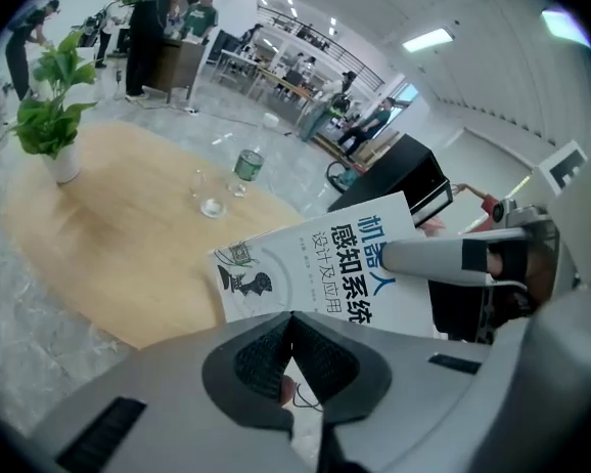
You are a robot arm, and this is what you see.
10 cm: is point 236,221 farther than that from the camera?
yes

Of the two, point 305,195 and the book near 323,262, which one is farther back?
My answer is point 305,195.

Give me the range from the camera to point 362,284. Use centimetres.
12.6 cm or so.

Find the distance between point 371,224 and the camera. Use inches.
About 4.9 in.

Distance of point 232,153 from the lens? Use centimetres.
Its depth is about 128.9 cm.

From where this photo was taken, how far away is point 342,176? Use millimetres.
About 2323 mm from the camera.

